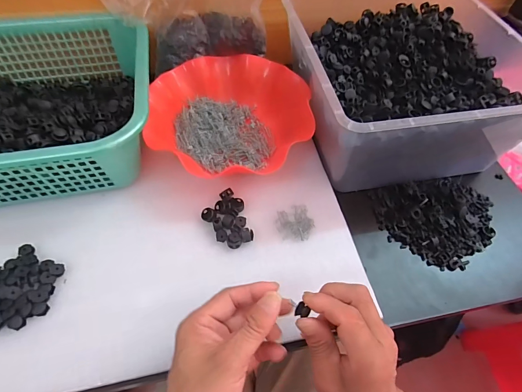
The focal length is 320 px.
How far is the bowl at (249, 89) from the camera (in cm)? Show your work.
Opposite edges: (143, 128), (315, 128)
Real size ≈ 23.9 cm
Apparent size = 315 - 143 = 172 px
Distance = focal length · real size / apparent size = 320 · 23.9 / 172 = 44.5 cm
